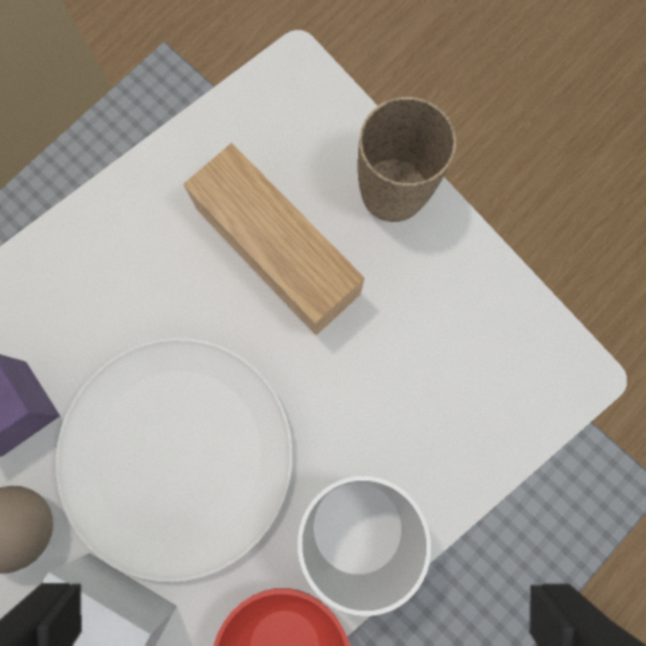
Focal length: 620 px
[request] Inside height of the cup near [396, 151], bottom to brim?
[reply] roughly 0.078 m
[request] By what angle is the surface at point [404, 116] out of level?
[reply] roughly 89°
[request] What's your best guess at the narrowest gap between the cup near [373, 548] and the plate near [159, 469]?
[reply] roughly 0.021 m
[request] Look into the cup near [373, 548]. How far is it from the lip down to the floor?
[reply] roughly 0.074 m
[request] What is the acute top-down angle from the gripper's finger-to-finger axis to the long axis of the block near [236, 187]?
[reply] roughly 47°
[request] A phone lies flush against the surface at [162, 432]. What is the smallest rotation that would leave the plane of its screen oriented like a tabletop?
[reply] roughly 0°
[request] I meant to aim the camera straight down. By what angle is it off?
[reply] roughly 11°
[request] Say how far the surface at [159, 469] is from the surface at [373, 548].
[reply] roughly 0.163 m
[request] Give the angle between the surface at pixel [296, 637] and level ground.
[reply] roughly 0°
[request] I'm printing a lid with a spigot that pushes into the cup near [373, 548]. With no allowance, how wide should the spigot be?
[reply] roughly 0.074 m
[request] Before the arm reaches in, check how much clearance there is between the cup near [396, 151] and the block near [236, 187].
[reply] roughly 0.046 m
